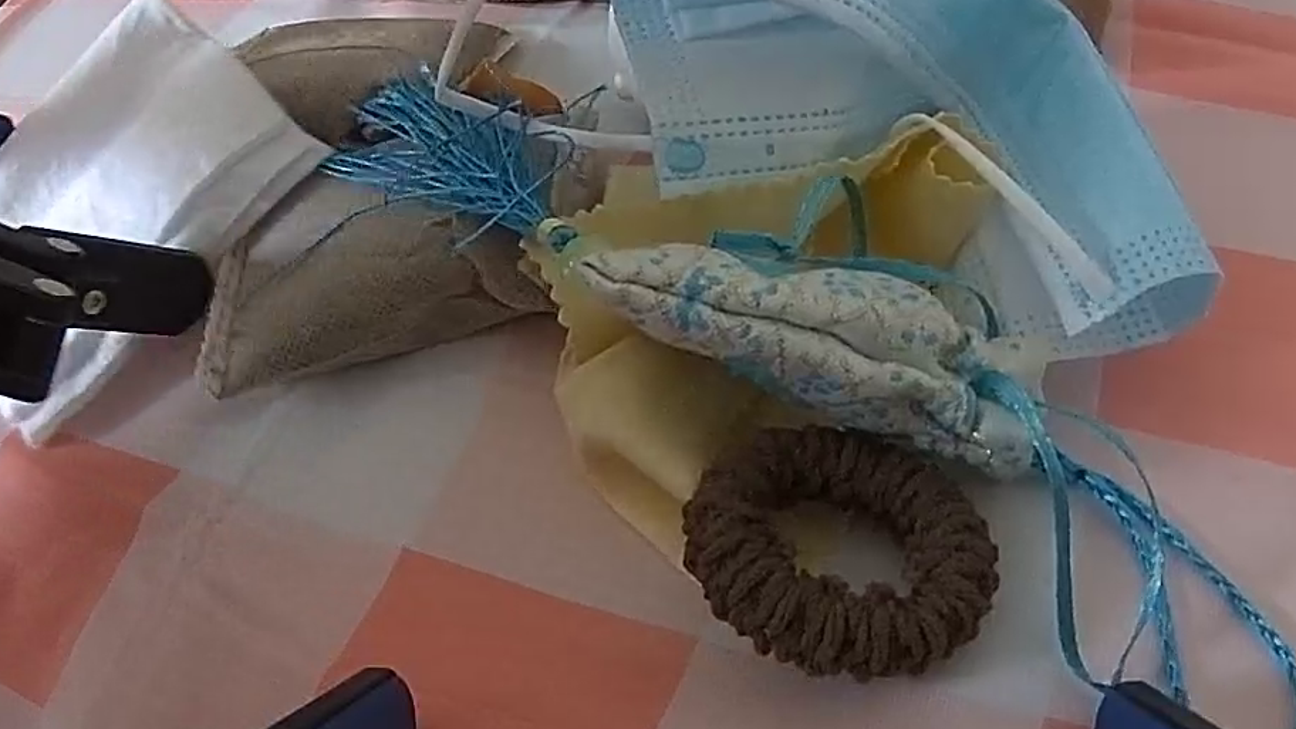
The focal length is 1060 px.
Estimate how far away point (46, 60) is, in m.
0.30
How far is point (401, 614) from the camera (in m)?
0.17
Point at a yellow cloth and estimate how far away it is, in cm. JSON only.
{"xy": [648, 411], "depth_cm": 17.7}
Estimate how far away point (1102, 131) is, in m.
0.18
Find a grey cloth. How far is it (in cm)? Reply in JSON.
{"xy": [316, 290], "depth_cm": 19.6}
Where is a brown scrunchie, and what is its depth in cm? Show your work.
Position in the image: (797, 617)
Edge pixels: (693, 494), (987, 613)
Span in pixels = √((987 - 693)² + (613 - 494)²) = 317 px
True span ≈ 4.8 cm
Depth = focal length · true span / span in pixels = 1060 · 4.8 / 317 = 16.1 cm
